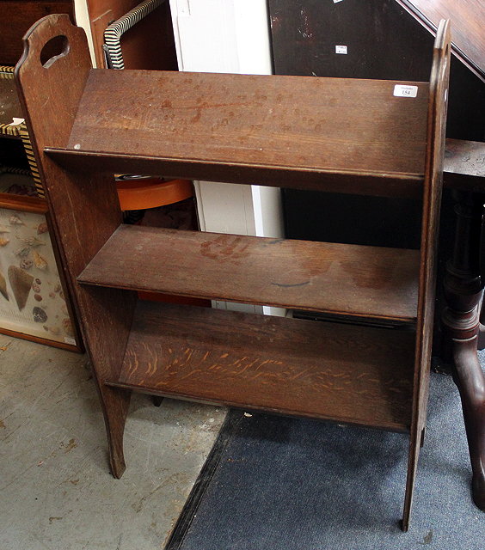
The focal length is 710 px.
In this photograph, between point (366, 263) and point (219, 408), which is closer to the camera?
point (366, 263)

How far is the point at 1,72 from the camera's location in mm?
2498

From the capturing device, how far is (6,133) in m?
2.35

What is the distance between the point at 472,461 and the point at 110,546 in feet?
3.40

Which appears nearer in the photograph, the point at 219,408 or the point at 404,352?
the point at 404,352

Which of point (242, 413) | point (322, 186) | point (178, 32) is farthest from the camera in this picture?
point (242, 413)

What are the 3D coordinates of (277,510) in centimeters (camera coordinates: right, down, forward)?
(10, 67, 201)

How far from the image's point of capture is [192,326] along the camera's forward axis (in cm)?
215

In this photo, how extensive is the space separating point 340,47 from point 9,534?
1.69m

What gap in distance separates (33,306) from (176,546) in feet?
3.76

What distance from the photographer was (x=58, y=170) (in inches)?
68.5

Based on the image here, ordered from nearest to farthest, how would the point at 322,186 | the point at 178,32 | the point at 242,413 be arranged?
the point at 322,186 < the point at 178,32 < the point at 242,413

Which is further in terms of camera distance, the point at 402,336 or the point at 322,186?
the point at 402,336

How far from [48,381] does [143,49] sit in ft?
3.96

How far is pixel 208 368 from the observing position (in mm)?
2033

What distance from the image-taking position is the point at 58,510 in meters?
2.08

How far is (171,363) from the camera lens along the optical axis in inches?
81.4

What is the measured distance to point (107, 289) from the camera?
2014 mm

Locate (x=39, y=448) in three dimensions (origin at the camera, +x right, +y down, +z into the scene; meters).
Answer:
(-0.65, 0.56, 2.29)

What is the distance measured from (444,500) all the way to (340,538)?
32 centimetres

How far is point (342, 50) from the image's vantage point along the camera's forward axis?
2.07 m

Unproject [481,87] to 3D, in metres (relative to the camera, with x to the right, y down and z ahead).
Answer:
(0.65, -0.51, 1.95)

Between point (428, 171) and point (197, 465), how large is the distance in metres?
1.23
